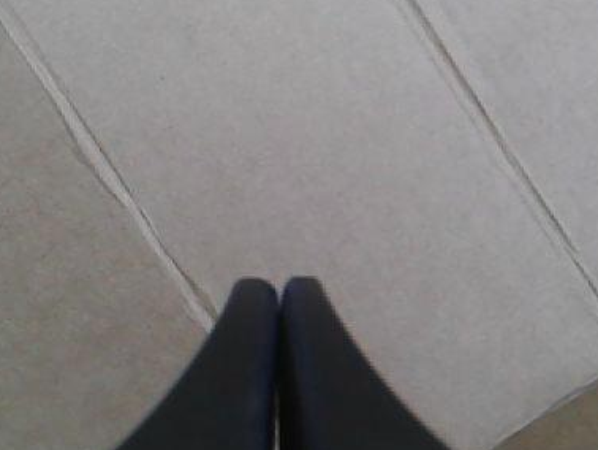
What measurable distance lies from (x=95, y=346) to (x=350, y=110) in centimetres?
10.4

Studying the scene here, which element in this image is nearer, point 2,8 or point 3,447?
point 2,8

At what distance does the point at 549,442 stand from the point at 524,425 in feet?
0.035

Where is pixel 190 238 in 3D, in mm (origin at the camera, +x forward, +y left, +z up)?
(234, 32, -4)

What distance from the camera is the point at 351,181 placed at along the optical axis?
0.231 meters

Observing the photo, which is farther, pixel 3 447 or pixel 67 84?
pixel 3 447

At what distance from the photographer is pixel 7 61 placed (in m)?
0.224

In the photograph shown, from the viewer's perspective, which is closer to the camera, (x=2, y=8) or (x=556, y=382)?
(x=2, y=8)

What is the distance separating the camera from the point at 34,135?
229 mm

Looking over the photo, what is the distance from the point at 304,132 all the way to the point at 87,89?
6.5 cm

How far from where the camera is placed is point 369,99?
22.6cm

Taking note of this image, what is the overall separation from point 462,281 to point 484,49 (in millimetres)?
68

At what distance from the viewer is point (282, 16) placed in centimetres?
22.2

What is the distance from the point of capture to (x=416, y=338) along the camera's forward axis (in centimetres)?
23.9

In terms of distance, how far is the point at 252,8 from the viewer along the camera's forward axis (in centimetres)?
22.1

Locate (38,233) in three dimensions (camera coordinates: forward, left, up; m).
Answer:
(0.234, 0.078, -0.003)

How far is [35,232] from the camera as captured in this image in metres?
0.234

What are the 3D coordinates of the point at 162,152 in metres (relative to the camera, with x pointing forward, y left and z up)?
(0.229, 0.041, 0.021)

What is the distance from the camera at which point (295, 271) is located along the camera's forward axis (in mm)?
236

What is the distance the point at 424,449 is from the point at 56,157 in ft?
0.583
